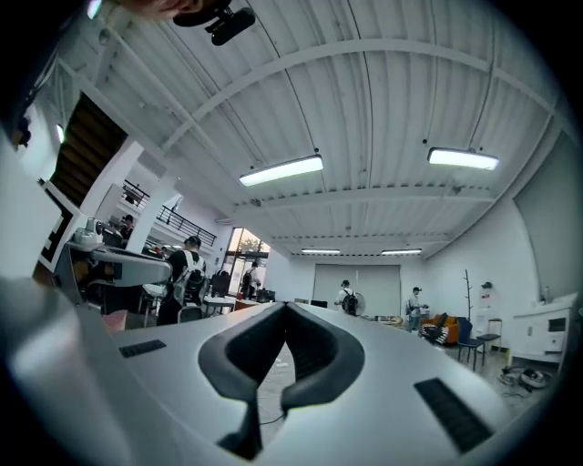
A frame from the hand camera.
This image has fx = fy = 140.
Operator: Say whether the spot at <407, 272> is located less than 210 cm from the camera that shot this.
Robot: no
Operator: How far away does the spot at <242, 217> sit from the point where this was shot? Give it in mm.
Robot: 3379 mm
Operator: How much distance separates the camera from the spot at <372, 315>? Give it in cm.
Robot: 392.6 cm
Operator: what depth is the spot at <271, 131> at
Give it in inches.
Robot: 57.2 in
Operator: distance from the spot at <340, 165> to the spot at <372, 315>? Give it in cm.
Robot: 480.0 cm
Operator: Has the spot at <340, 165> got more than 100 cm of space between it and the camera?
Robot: yes
